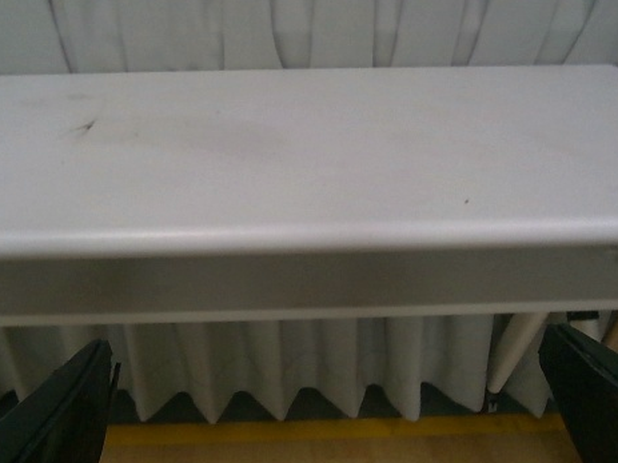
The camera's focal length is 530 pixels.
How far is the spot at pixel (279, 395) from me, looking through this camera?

The camera is 942 mm from the spot at pixel (279, 395).

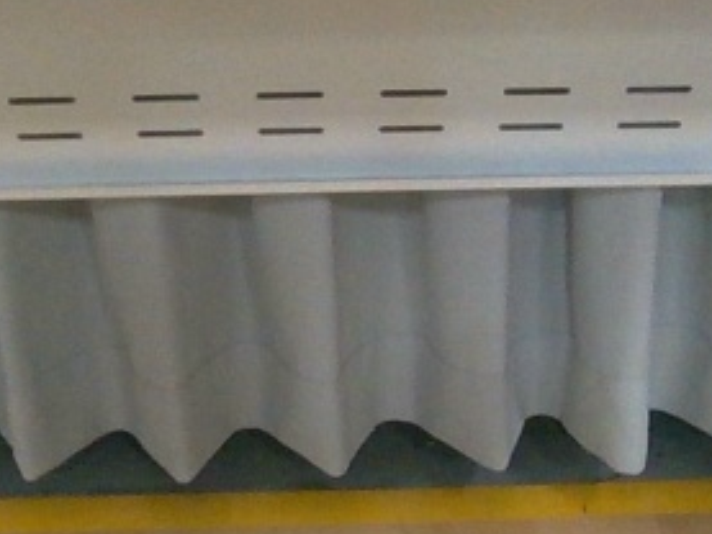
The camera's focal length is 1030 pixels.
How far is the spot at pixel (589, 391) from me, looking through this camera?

The camera is 889 mm from the spot at pixel (589, 391).

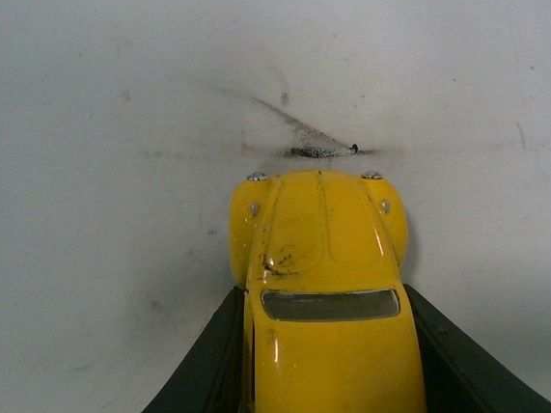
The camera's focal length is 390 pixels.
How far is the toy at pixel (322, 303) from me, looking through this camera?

The camera is 81 mm from the toy at pixel (322, 303).

